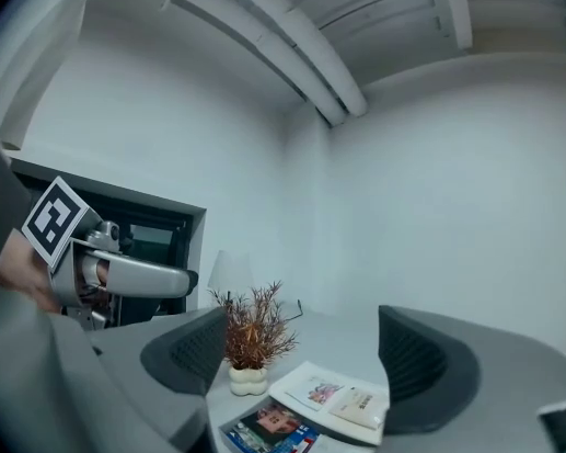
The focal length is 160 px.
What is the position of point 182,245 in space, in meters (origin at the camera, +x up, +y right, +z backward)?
(-0.123, -0.681, -1.042)

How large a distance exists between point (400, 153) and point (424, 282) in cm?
85.0

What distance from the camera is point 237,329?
0.304 meters

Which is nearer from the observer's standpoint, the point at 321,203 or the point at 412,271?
the point at 412,271

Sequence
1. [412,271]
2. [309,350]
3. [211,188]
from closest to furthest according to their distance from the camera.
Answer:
[309,350]
[412,271]
[211,188]

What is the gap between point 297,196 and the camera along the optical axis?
1.223 metres

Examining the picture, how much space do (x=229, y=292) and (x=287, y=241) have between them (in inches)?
23.26

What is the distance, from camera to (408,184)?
0.850 meters

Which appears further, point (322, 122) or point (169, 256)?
point (322, 122)

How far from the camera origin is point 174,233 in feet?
3.406

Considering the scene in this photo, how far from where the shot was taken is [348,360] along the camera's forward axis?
1.370 feet

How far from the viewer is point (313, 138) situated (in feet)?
4.031

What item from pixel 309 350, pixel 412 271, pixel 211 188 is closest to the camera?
pixel 309 350

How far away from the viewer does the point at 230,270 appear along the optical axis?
67.2cm

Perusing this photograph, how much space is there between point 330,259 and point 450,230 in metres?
0.779

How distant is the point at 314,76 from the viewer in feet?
3.169

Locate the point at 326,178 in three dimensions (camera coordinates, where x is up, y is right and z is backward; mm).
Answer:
(378, 337, -1231)

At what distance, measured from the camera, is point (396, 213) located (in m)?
0.885

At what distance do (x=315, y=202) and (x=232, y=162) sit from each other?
24.97 inches

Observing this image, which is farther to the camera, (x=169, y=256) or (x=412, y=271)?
(x=169, y=256)

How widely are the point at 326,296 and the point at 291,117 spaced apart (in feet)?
5.356

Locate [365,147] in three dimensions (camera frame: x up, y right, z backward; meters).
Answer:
(0.616, 0.622, -1.112)

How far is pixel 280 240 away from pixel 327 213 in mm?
406
